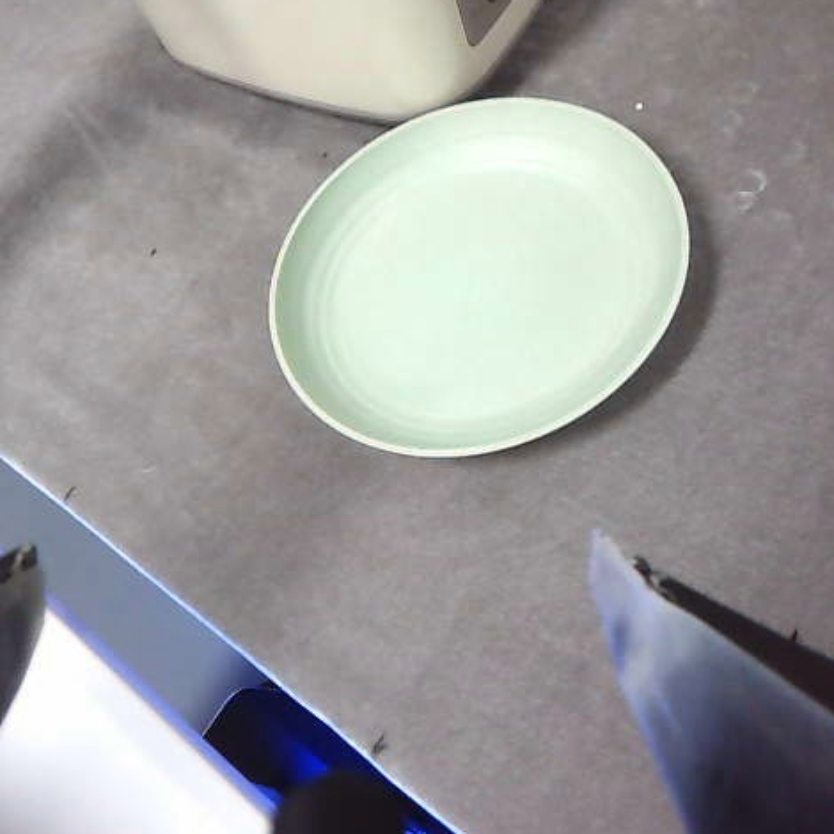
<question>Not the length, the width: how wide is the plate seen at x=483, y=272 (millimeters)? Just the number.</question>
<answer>195</answer>
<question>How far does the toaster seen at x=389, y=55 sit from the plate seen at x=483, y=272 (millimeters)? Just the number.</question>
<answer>117</answer>
